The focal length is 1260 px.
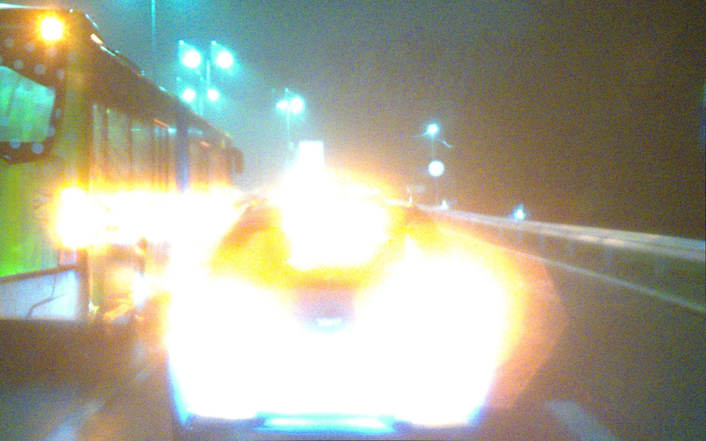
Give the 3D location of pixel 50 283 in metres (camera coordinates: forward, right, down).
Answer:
(10.50, -2.51, 0.56)

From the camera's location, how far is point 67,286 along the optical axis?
10.5 metres

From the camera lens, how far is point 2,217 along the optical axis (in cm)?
1050

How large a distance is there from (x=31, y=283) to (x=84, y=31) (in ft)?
7.02

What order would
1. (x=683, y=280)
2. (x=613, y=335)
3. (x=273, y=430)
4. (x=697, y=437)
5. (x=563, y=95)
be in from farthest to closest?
(x=563, y=95)
(x=683, y=280)
(x=613, y=335)
(x=697, y=437)
(x=273, y=430)

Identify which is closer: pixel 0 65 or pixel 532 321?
pixel 0 65

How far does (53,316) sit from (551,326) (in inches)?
257

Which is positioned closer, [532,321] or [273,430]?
[273,430]

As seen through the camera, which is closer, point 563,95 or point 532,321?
point 532,321

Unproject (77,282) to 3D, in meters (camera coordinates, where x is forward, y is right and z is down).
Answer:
(10.53, -2.29, 0.55)

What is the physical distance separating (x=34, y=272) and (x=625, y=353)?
569 centimetres

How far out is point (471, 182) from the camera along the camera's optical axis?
67.2 meters

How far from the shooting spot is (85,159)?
10.5 m

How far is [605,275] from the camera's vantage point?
23.9 m

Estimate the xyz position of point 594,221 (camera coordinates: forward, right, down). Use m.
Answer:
(44.21, 8.54, 0.18)

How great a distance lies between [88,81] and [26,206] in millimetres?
1159

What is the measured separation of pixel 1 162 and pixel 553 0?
25308 mm

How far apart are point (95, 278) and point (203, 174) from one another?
8.11 meters

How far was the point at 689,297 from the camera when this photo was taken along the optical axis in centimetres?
1875

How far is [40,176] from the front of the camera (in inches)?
413

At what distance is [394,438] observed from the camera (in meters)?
6.24

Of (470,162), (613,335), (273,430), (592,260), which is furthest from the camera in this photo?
(470,162)

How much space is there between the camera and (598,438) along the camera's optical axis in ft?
26.3
